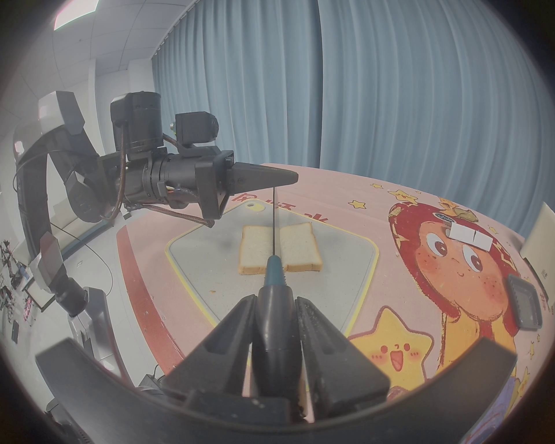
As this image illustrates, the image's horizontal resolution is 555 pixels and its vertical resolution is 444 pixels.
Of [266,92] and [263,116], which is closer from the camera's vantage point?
[266,92]

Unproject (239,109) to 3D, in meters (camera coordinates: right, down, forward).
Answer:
(-0.335, -1.004, 1.127)

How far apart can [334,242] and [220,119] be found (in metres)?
1.66

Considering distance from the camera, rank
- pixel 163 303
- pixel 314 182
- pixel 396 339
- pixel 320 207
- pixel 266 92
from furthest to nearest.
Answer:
1. pixel 266 92
2. pixel 314 182
3. pixel 320 207
4. pixel 163 303
5. pixel 396 339

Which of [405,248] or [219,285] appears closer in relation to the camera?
[219,285]

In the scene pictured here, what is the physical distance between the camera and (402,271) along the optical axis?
144mm

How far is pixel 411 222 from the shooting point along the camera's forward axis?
22.2 cm

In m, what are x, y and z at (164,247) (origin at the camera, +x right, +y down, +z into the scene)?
(-0.179, 0.041, 0.204)

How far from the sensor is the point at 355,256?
17.0 centimetres

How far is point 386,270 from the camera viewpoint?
0.491 feet

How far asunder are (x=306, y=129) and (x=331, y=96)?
0.27 metres

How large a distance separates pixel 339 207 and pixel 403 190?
0.26m

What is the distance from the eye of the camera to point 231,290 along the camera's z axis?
0.14m

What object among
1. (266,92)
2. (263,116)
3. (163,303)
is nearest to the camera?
(163,303)

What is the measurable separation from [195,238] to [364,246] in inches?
9.69

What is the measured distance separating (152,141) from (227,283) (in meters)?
0.17

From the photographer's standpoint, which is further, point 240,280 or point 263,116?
point 263,116

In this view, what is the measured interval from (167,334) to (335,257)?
0.20 m

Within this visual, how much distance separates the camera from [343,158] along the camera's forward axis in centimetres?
88.4

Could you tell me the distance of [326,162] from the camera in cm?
92.5

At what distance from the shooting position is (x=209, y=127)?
0.12m

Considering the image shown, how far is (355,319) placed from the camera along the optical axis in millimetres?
110

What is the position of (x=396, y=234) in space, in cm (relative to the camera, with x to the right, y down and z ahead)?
(18.9, 2.1, 19.9)
